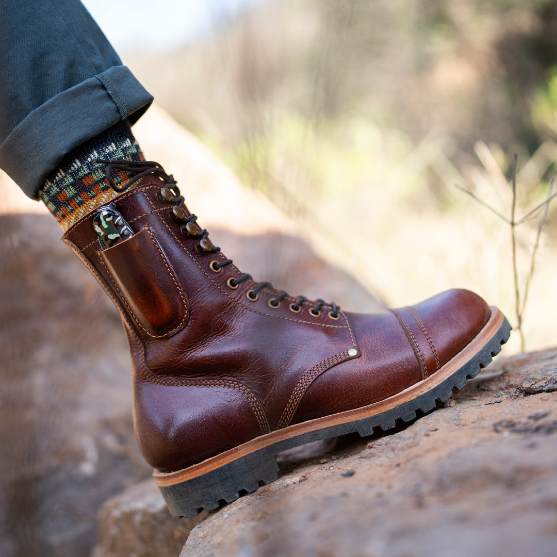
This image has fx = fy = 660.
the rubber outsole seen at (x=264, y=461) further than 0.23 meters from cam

Yes.

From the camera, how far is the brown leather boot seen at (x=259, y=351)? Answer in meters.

The depth is 0.542 meters.

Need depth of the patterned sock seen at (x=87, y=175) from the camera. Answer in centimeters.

Close to 50.9 centimeters.

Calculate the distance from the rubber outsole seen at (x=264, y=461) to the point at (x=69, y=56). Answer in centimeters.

Looks like 35.2 centimeters.

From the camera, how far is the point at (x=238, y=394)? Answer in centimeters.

I'd say 54.0 centimeters.

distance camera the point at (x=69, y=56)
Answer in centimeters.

Estimated at 50.1 centimeters.

